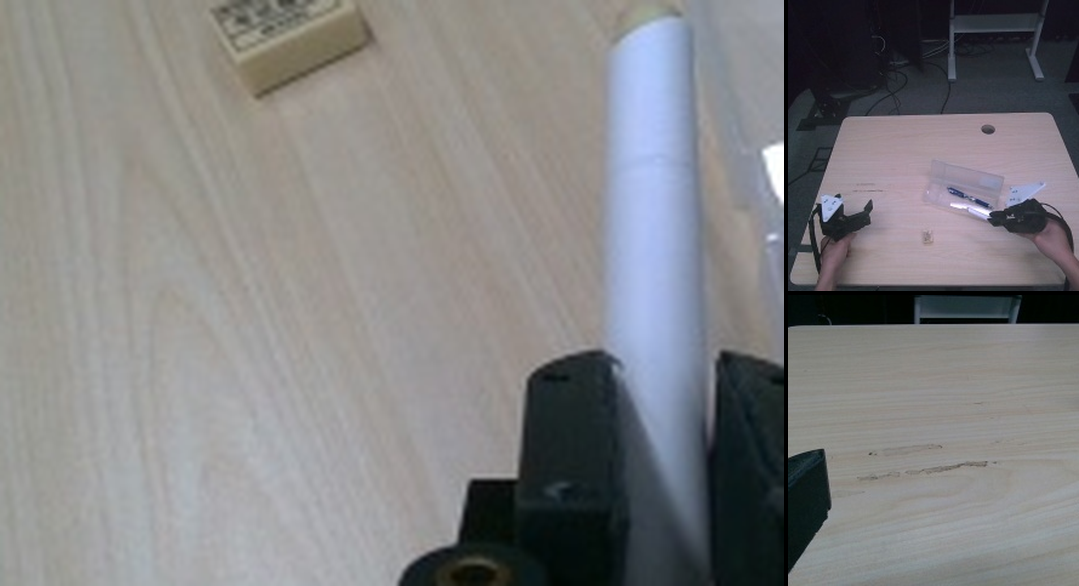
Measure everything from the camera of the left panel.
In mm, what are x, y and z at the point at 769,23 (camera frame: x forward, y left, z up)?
(225, -94, 68)

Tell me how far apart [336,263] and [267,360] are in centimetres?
2.7

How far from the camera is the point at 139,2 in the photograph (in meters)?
0.27

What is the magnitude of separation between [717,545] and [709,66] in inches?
6.45

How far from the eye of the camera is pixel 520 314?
19.6 cm

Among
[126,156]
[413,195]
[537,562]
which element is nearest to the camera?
[537,562]

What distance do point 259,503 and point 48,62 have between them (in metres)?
0.14

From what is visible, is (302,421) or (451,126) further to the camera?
(451,126)

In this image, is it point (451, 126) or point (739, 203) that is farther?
point (451, 126)

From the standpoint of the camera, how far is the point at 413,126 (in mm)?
229

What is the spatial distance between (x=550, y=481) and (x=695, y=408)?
1.06 inches

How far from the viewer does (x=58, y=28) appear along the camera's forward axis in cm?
27.1

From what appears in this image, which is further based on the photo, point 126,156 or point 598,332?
point 126,156

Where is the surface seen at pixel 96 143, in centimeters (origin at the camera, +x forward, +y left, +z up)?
(24.6, 6.9, 3.6)

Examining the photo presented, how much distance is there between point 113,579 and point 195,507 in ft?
0.06

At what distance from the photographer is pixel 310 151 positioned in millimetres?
231

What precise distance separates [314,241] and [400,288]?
0.02 meters

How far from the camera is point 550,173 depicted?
0.702 ft

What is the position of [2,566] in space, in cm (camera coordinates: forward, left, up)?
(19.1, 7.3, -5.3)

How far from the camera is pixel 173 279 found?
219mm

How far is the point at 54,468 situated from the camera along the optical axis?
0.20 m

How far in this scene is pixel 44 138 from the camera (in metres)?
0.25

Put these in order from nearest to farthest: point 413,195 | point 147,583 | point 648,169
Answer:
1. point 648,169
2. point 147,583
3. point 413,195
